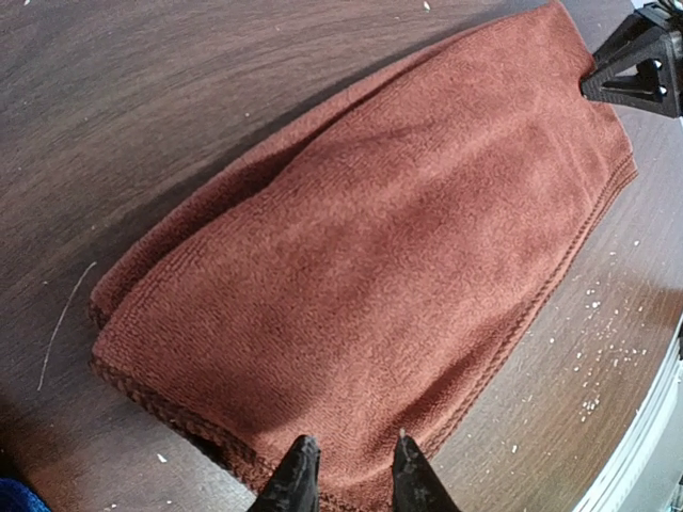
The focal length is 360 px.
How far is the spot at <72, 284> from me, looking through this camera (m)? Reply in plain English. Seen from the camera, the spot at <72, 284> lies at a depth of 0.10 metres.
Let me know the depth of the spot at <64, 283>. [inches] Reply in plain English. In this image, the depth of the spot at <64, 283> is roughly 4 inches.
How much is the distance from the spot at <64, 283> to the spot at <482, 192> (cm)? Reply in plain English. Going straight from the spot at <64, 283> to the spot at <482, 192> covers 17 centimetres.
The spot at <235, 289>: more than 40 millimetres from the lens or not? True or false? True.
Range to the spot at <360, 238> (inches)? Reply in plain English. The camera is separated from the spot at <360, 238> by 5 inches.
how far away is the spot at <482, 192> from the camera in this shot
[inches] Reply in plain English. Seen from the camera, the spot at <482, 192> lies at a depth of 6 inches.
